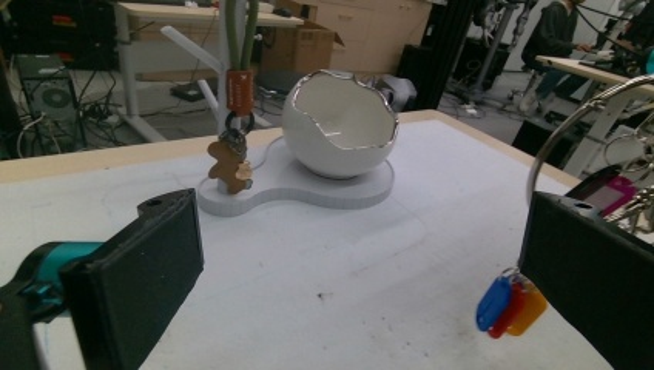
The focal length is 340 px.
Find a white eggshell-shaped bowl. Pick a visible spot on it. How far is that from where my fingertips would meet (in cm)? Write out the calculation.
Where the fingertips would meet: pixel (355, 207), depth ~ 11.4 cm
White eggshell-shaped bowl: pixel (340, 119), depth ~ 44.2 cm
Ahead = object depth - fingertip depth = 44.2 - 11.4 = 32.8 cm
Right of the fingertips ~ 0.7 cm
Down from the fingertips ~ -9.4 cm
Distance = sqrt(ahead**2 + right**2 + down**2) = sqrt(32.8**2 + 0.7**2 + (-9.4)**2) = 34.1 cm
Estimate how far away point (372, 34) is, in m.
3.06
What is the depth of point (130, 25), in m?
1.50
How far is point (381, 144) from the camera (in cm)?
39.8
